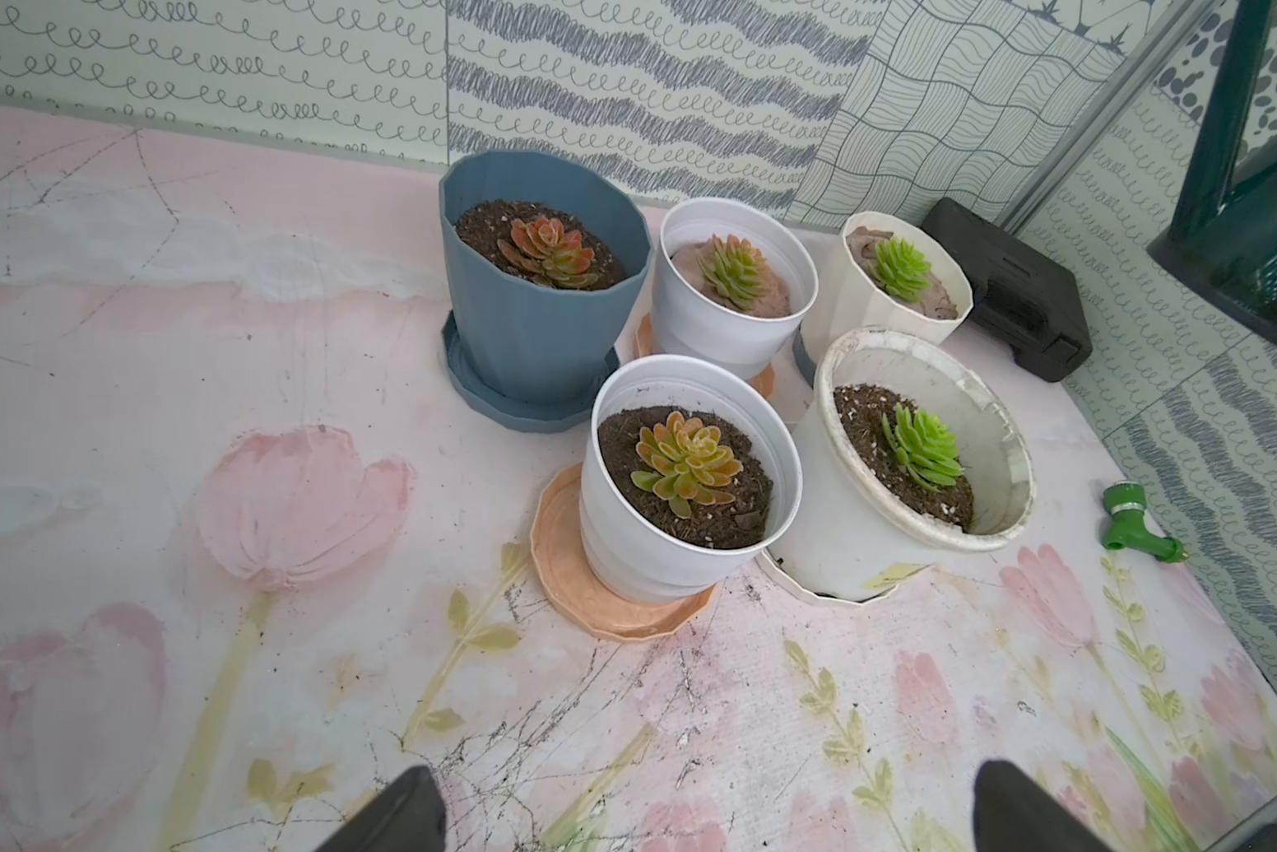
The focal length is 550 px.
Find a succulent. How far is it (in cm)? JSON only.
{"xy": [678, 447], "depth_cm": 31.6}
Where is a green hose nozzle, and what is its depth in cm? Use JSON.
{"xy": [1127, 533], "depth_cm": 60.8}
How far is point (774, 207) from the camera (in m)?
0.730
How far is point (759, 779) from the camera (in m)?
0.355
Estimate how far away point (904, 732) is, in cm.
40.9
